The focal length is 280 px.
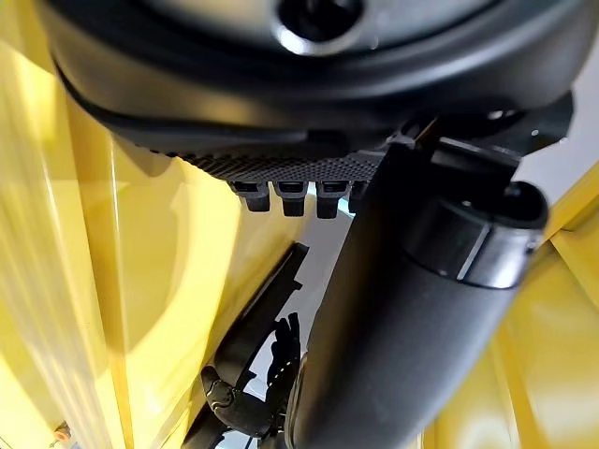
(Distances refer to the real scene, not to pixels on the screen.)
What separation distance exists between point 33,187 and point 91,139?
0.082ft

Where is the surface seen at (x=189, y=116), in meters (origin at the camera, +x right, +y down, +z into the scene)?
(-0.027, -0.026, 0.062)

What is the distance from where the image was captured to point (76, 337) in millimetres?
133

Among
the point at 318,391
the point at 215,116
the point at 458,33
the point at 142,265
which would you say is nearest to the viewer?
the point at 458,33

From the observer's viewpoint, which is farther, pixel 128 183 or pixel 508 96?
pixel 128 183

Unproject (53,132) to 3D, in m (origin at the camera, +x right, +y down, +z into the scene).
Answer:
(-0.077, -0.031, 0.084)

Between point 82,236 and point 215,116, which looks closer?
point 215,116

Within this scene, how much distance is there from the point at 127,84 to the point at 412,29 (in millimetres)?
54

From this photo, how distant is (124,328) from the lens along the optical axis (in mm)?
158

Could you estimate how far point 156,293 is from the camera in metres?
0.176

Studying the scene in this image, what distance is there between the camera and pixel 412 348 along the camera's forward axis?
66 millimetres

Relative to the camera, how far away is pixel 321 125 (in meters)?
0.060

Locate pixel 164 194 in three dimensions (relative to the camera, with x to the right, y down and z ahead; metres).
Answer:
(-0.071, -0.020, 0.136)

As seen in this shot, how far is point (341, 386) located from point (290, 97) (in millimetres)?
73

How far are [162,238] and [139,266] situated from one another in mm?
18

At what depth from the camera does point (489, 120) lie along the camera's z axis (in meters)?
0.054

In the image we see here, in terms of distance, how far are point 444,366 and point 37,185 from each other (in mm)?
131

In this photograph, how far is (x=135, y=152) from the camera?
4.30 inches

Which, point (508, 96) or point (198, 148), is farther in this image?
point (198, 148)

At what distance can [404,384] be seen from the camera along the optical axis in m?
0.070

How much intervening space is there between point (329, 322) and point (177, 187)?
111 mm

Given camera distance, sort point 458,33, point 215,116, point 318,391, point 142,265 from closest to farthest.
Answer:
point 458,33, point 215,116, point 318,391, point 142,265

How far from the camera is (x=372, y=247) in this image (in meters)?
0.063
